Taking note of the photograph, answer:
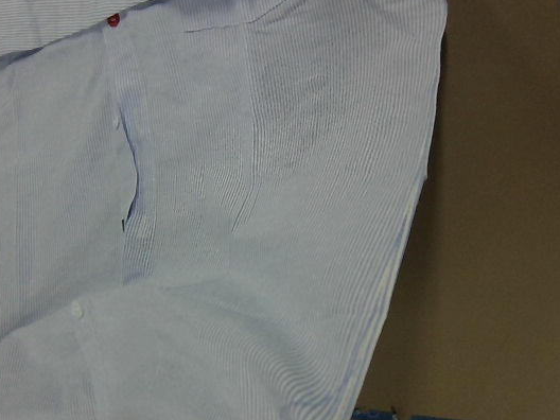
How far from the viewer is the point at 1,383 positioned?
0.430 m

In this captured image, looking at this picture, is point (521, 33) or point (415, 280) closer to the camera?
point (521, 33)

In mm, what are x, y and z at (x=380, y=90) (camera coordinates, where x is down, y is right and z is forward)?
(-80, 67, 332)

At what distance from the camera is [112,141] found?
440 mm

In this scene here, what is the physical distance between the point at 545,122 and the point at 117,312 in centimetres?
34.0

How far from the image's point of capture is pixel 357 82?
338 mm

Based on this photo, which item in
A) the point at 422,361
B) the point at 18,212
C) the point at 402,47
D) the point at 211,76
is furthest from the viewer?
the point at 18,212

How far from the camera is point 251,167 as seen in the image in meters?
0.379

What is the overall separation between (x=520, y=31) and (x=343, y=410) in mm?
245

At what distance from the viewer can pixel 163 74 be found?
40.6cm

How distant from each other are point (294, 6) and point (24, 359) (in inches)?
14.64

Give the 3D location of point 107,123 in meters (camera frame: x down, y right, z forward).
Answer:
(-0.078, -0.155, 0.440)

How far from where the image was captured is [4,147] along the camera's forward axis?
20.09 inches

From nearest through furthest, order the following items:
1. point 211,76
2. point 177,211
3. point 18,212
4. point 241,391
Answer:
point 241,391
point 211,76
point 177,211
point 18,212

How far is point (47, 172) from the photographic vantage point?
0.484 m

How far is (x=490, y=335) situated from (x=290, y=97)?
0.215 metres

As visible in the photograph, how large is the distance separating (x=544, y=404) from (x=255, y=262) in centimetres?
21.1

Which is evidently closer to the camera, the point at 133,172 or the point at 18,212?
the point at 133,172

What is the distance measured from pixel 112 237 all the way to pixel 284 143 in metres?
0.196

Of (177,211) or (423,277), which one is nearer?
(423,277)

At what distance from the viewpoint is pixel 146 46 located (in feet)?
1.344

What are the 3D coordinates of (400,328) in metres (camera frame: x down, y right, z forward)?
(0.085, 0.087, 0.354)

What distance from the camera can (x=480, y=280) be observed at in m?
0.324
